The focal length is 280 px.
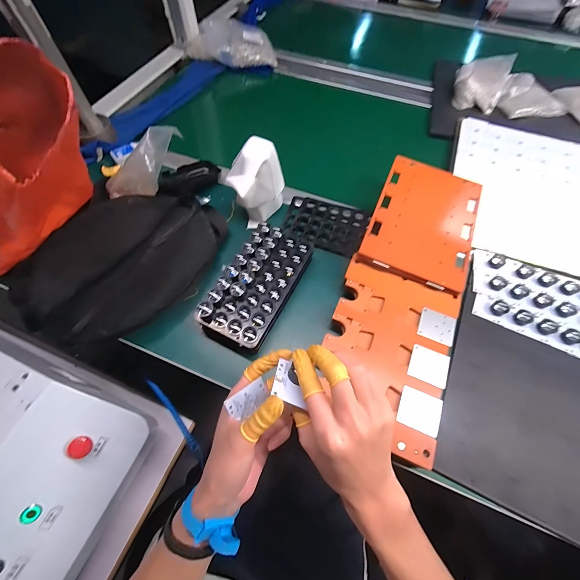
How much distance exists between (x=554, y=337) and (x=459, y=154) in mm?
405

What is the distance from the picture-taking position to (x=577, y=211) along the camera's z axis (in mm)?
529

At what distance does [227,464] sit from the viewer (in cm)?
25.0

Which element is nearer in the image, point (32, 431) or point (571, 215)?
point (32, 431)

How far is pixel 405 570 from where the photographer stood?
24.6cm

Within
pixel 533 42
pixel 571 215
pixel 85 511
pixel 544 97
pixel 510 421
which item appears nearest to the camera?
pixel 510 421

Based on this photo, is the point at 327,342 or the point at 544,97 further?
the point at 544,97

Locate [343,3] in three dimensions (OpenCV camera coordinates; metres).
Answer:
(0.191, -1.030, 1.005)

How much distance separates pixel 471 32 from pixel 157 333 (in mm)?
1380

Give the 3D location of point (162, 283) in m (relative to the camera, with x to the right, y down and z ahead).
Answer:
(-0.194, -0.009, 0.425)

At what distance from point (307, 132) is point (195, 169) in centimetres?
47.3

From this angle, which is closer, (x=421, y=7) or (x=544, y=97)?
(x=544, y=97)

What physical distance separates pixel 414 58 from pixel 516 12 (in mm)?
312

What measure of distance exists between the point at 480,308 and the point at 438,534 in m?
0.714

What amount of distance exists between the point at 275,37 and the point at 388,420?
1.456 metres

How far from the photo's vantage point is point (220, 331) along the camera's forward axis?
0.383m

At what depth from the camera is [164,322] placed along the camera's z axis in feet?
1.379

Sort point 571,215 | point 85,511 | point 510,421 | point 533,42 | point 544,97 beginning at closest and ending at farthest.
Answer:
point 510,421 < point 85,511 < point 571,215 < point 544,97 < point 533,42

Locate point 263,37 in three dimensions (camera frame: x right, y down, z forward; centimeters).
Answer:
(-7.4, -70.1, 77.6)

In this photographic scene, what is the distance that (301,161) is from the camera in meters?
0.919

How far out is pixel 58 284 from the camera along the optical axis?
0.398 m

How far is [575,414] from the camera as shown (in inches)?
14.54

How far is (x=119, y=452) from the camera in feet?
1.453
